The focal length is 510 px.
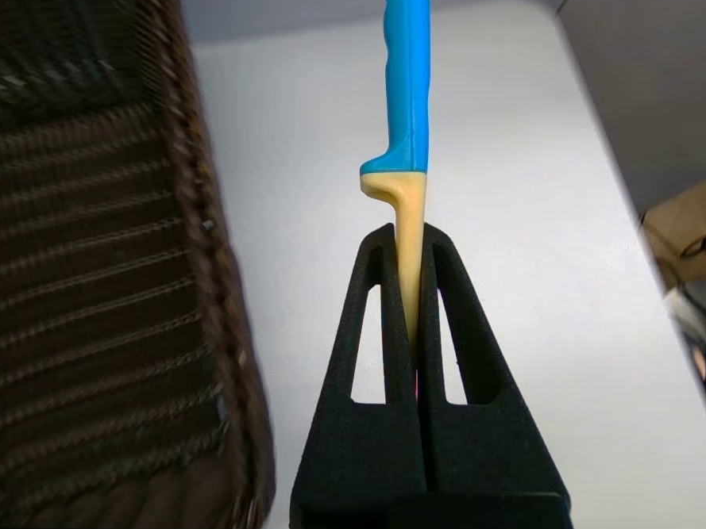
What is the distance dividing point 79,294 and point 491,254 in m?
0.257

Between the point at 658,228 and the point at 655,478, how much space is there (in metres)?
0.863

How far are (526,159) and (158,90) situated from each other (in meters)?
0.255

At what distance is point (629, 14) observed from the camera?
0.442 metres

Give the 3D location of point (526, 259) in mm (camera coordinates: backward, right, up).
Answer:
(-346, 117, 3)

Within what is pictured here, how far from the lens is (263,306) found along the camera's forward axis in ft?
1.036

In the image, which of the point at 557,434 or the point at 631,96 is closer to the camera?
the point at 557,434

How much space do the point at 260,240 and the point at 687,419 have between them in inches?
11.69

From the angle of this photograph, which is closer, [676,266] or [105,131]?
[105,131]

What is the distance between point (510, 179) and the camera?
362 mm

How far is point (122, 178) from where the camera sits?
31.6 centimetres

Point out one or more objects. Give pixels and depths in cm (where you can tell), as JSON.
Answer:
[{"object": "spoon", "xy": [406, 80]}, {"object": "basket", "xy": [42, 253], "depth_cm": 29.8}]

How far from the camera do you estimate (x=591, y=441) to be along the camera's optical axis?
0.316m

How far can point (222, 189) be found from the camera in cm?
33.5

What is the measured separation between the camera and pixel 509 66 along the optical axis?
15.34 inches

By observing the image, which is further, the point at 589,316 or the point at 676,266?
the point at 676,266

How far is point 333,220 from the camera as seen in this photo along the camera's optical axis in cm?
33.7

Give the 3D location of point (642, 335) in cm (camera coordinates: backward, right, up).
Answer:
(-34.0, 19.3, -4.7)
